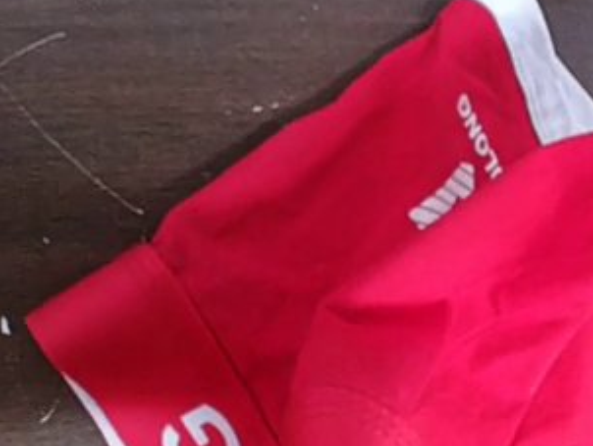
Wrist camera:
The range from the camera to the spot at (161, 146) is 17.2 cm.
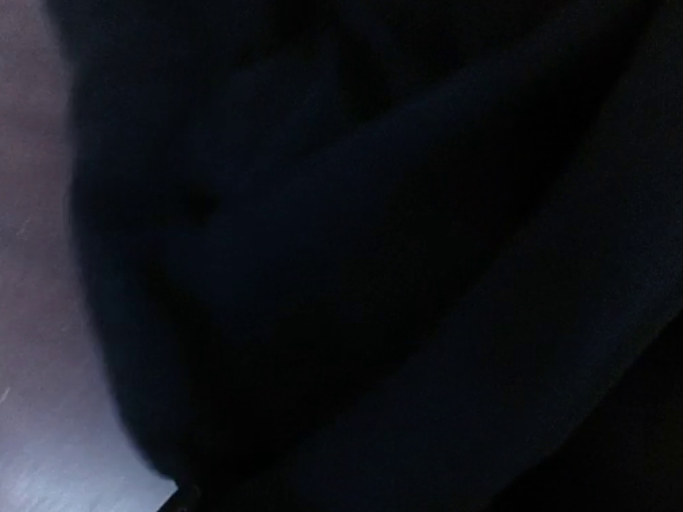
The range from the camera to the spot at (460, 115) is 9.3 cm.
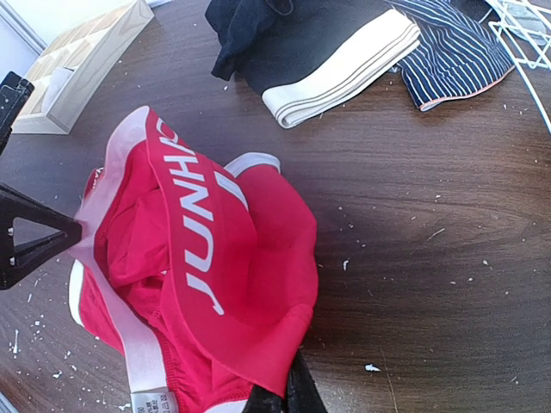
The range from the camera to the spot at (94, 134) is 31.6 cm.
